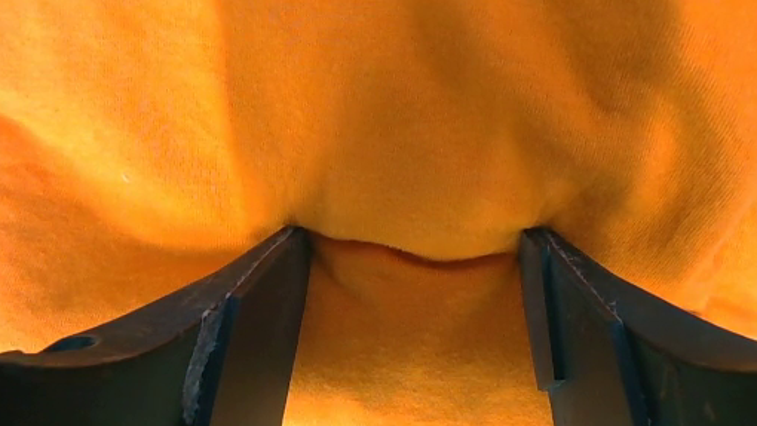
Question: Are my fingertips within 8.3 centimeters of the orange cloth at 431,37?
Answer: Yes.

